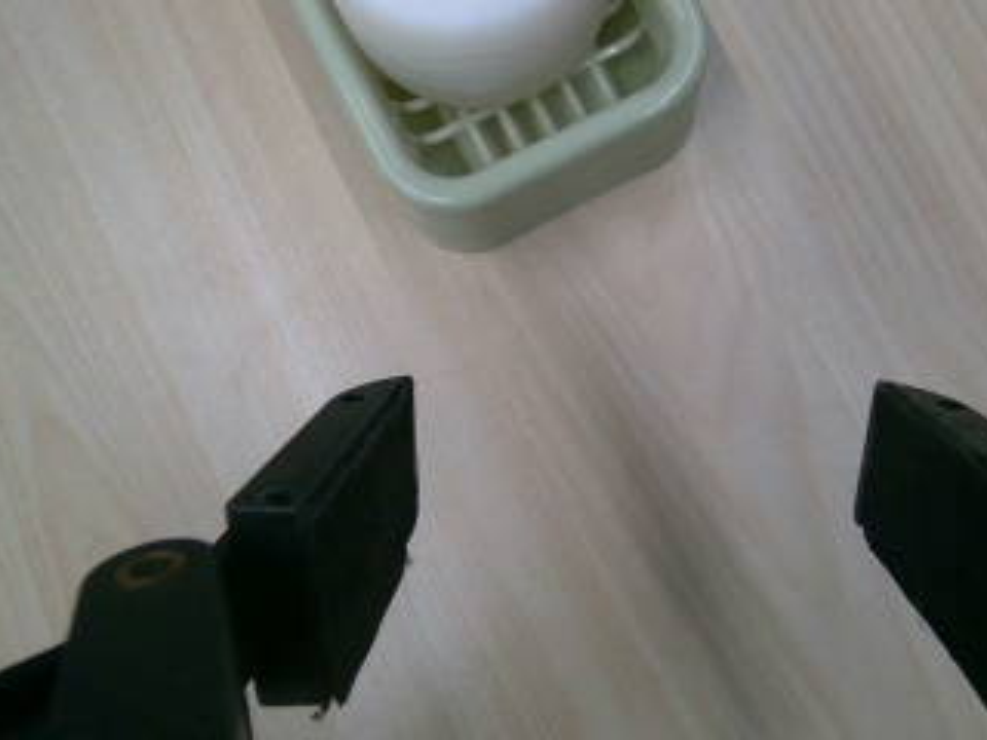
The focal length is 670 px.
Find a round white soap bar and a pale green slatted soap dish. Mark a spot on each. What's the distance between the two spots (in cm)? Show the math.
Round white soap bar: pixel (470, 53), depth ≈ 14.0 cm
Pale green slatted soap dish: pixel (495, 168), depth ≈ 15.4 cm
Gap across the image ≈ 2.0 cm
Depth gap = 15.4 - 14.0 = 1.4 cm
Distance = sqrt(gap across the image^2 + depth gap^2) = sqrt(2.0^2 + 1.4^2) = 2.4 cm
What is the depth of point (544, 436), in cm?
18.2
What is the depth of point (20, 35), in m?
0.189
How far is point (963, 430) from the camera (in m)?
0.080
